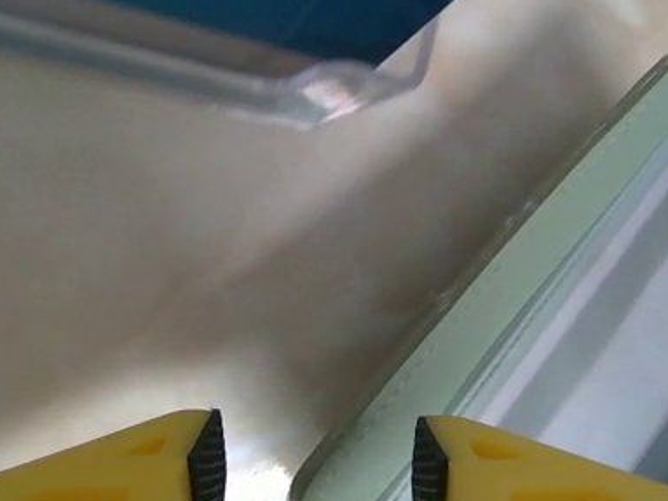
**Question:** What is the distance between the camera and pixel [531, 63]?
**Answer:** approximately 5.5 inches

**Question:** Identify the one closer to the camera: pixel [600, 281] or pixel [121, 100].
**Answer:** pixel [121, 100]

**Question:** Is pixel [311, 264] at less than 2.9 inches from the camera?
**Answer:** no

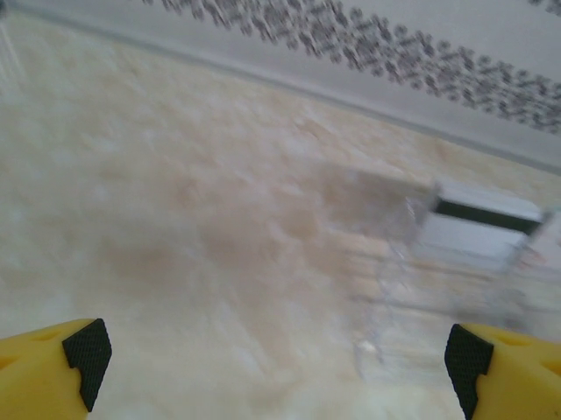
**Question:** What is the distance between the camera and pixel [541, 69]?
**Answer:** approximately 17.2 inches

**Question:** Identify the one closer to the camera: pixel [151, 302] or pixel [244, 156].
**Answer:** pixel [151, 302]

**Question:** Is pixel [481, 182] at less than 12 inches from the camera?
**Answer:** no

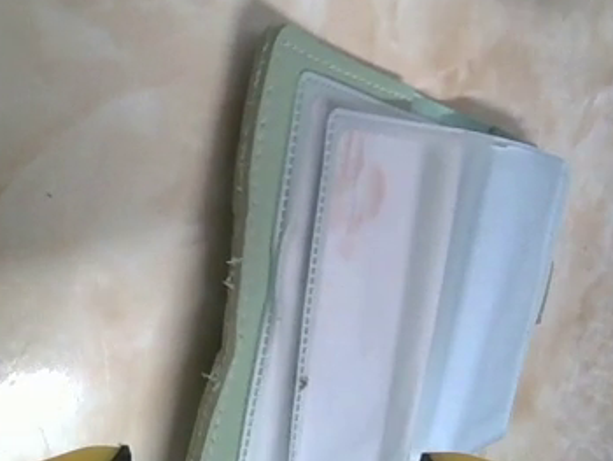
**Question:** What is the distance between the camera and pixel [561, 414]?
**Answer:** approximately 13.6 inches

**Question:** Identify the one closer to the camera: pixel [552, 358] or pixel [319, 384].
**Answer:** pixel [319, 384]

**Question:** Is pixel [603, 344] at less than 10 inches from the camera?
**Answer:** no

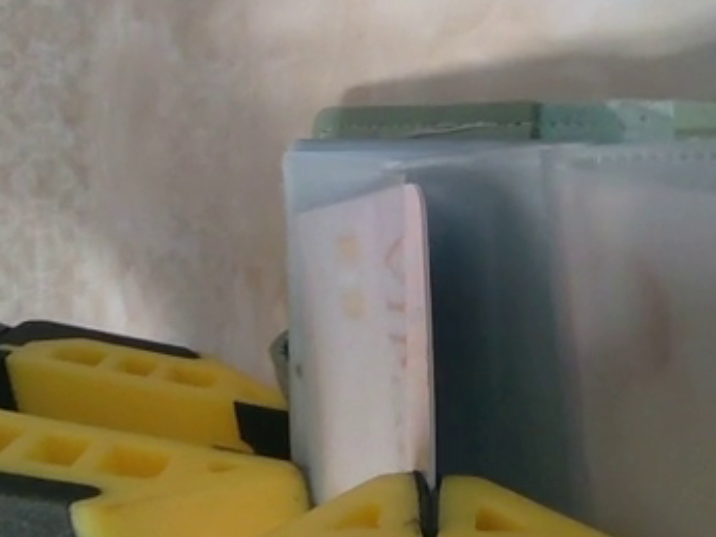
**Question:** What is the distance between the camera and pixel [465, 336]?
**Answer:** approximately 4.5 inches

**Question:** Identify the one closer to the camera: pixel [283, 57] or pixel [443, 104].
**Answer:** pixel [443, 104]

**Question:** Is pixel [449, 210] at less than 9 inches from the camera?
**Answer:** yes

